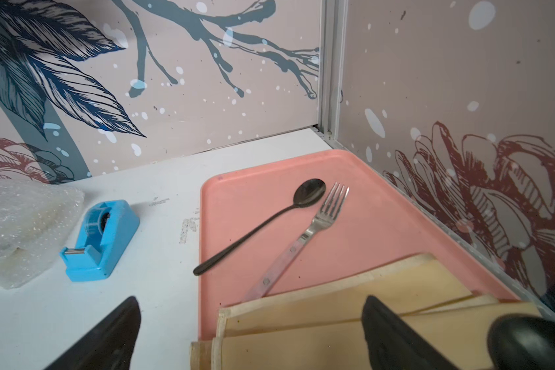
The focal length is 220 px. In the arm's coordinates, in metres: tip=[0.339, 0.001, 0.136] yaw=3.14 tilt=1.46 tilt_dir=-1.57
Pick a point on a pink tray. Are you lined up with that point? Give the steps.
Pink tray: at (381, 204)
Going straight down, the gripper lands: below the picture
Offset right in the picture ≈ 0.165 m
Offset up in the picture ≈ 0.184 m
Picture right, in the arm's axes = (cos(yaw), sin(yaw)) = (cos(3.14), sin(3.14)) = (-1.000, 0.002)
Picture up, in the arm's axes = (-sin(yaw), cos(yaw)) = (-0.002, -1.000)
Move = offset right · picture right + offset up · picture up = 0.165 · (-1.000, 0.002) + 0.184 · (-0.002, -1.000) = (-0.165, -0.184) m
New position = tip + move = (0.339, 0.001) + (-0.165, -0.184) = (0.174, -0.183) m
Length of the move = √((-0.165)² + (-0.184)²) = 0.247 m
Lined up (within 0.02 m)? 0.247 ≥ 0.02, so no
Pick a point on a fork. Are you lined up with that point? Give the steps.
Fork: at (326, 214)
Going straight down, the gripper lands: below the picture
Offset right in the picture ≈ 0.088 m
Offset up in the picture ≈ 0.172 m
Picture right, in the arm's axes = (cos(yaw), sin(yaw)) = (cos(3.14), sin(3.14)) = (-1.000, 0.002)
Picture up, in the arm's axes = (-sin(yaw), cos(yaw)) = (-0.002, -1.000)
Move = offset right · picture right + offset up · picture up = 0.088 · (-1.000, 0.002) + 0.172 · (-0.002, -1.000) = (-0.088, -0.172) m
New position = tip + move = (0.339, 0.001) + (-0.088, -0.172) = (0.251, -0.171) m
Length of the move = √((-0.088)² + (-0.172)²) = 0.193 m
Lined up (within 0.02 m)? 0.193 ≥ 0.02, so no
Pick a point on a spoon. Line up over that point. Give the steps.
Spoon: at (308, 192)
Going straight down, the gripper lands: below the picture
Offset right in the picture ≈ 0.074 m
Offset up in the picture ≈ 0.213 m
Picture right, in the arm's axes = (cos(yaw), sin(yaw)) = (cos(3.14), sin(3.14)) = (-1.000, 0.002)
Picture up, in the arm's axes = (-sin(yaw), cos(yaw)) = (-0.002, -1.000)
Move = offset right · picture right + offset up · picture up = 0.074 · (-1.000, 0.002) + 0.213 · (-0.002, -1.000) = (-0.074, -0.213) m
New position = tip + move = (0.339, 0.001) + (-0.074, -0.213) = (0.265, -0.212) m
Length of the move = √((-0.074)² + (-0.213)²) = 0.225 m
Already lined up (within 0.02 m)? 0.225 ≥ 0.02, so no
